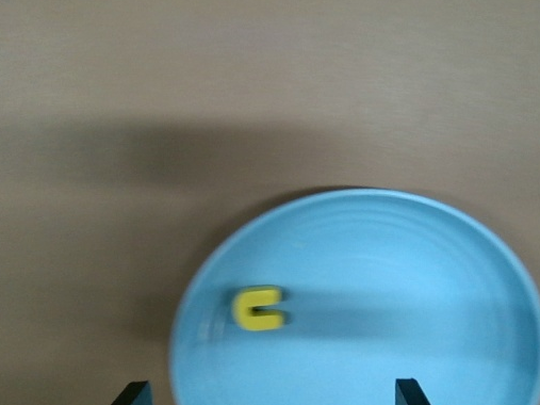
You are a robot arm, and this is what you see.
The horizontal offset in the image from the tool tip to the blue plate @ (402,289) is 7 centimeters to the right.
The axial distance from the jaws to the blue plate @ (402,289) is 6 centimeters.
